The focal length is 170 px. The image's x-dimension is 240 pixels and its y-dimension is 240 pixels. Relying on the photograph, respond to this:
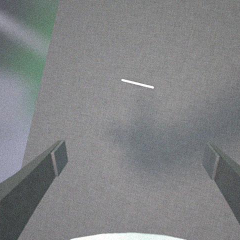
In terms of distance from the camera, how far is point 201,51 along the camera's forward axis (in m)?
0.33

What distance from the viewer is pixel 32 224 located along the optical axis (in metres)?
0.44

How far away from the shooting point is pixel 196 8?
13.23 inches

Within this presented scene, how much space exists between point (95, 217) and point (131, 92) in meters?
0.30

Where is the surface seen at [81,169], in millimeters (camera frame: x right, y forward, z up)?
(-90, 404, -118)

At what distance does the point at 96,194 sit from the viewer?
38.9 centimetres

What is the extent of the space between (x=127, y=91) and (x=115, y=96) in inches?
1.20

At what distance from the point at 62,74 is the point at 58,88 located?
37mm

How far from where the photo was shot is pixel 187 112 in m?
0.33

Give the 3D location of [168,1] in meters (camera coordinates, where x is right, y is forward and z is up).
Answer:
(0.106, 0.356, 0.261)

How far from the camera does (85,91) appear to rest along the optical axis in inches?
16.19

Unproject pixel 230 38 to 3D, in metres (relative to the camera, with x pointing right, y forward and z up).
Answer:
(0.219, 0.312, 0.162)

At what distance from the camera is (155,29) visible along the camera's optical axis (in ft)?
1.19

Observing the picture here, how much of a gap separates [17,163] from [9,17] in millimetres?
1111

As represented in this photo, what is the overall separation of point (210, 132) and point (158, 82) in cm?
14.9

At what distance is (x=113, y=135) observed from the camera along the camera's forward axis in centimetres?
38.2

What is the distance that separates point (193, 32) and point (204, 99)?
144mm

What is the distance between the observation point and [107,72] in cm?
39.5
